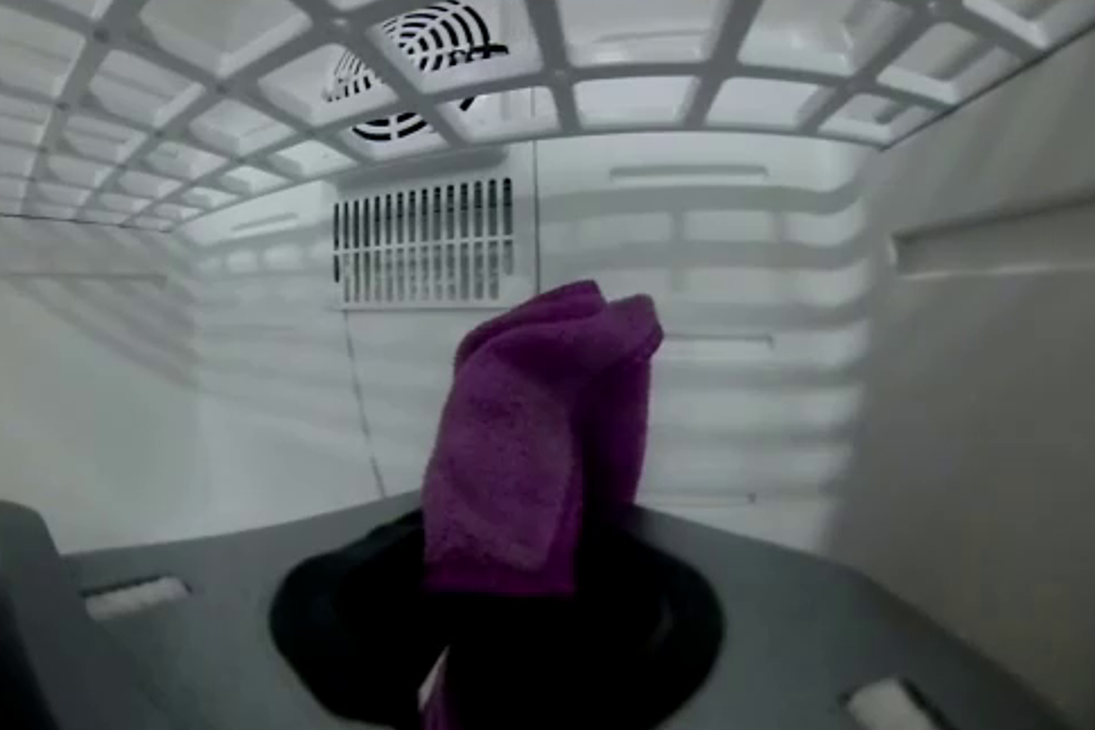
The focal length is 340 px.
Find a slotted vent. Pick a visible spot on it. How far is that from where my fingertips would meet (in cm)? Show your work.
Where the fingertips would meet: pixel (480, 485), depth ≈ 10.7 cm
Slotted vent: pixel (430, 242), depth ≈ 13.4 cm
Ahead = object depth - fingertip depth = 13.4 - 10.7 = 2.7 cm
Right of the fingertips ≈ -2.2 cm
Down from the fingertips ≈ -8.6 cm
Total distance = sqrt(ahead^2 + right^2 + down^2) = sqrt(2.7^2 + (-2.2)^2 + (-8.6)^2) = 9.3 cm
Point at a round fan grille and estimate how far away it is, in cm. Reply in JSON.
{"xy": [443, 35], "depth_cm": 10.4}
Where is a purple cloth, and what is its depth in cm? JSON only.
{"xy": [545, 416], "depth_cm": 8.8}
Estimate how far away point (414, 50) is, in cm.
10.7
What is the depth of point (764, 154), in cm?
9.4
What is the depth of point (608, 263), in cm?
11.4
